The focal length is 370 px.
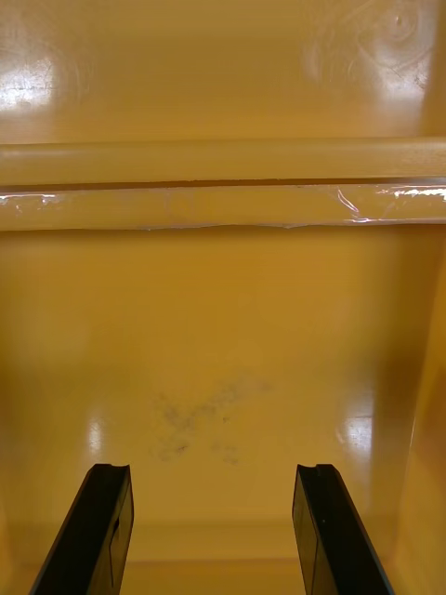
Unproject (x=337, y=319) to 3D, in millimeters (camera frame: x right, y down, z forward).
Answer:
(77, 14, 229)

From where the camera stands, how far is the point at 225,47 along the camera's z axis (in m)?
0.18

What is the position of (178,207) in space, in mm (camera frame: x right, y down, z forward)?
(-14, -36, 146)

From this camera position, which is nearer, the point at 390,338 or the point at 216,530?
the point at 390,338

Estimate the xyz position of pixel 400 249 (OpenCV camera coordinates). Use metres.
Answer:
(0.110, -0.028, 0.217)

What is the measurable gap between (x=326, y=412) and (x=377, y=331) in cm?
6.5

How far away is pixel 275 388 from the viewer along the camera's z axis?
0.795 ft

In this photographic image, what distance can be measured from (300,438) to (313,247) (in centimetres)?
13.3

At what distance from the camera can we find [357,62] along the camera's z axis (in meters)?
0.19

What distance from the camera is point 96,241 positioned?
0.21 m

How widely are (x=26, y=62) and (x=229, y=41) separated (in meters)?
0.10

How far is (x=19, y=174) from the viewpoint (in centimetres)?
14.3

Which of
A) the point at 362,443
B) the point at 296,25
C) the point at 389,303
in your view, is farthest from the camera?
the point at 362,443

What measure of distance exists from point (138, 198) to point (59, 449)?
0.20m

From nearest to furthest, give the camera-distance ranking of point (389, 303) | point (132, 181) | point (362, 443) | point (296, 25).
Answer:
point (132, 181) < point (296, 25) < point (389, 303) < point (362, 443)

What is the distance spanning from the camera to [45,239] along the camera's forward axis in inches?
8.39

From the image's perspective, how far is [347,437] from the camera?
10.01 inches

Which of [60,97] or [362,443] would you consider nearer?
[60,97]

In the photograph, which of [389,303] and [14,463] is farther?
[14,463]

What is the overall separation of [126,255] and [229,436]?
0.14m

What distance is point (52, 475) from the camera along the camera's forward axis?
0.26m

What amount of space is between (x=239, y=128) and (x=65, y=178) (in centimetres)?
10.0

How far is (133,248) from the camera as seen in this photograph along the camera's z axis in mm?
215
